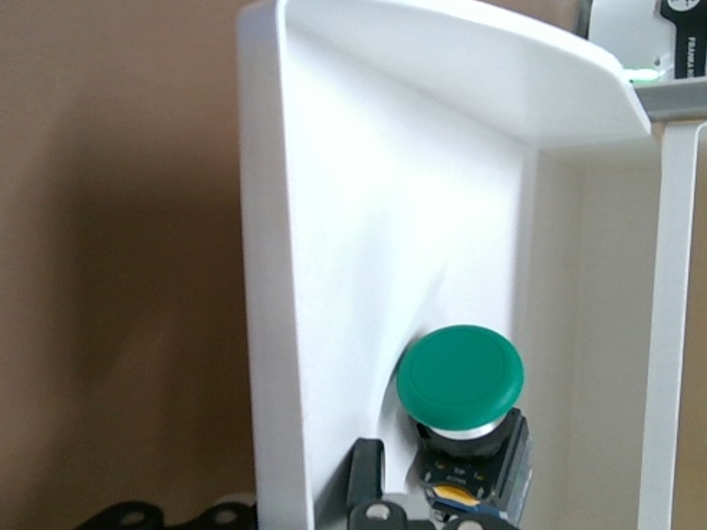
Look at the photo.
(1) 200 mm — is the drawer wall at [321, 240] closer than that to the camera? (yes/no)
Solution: Yes.
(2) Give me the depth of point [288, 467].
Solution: Roughly 110 mm.
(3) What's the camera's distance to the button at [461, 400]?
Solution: Roughly 161 mm.
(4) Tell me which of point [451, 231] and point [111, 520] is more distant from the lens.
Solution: Point [451, 231].
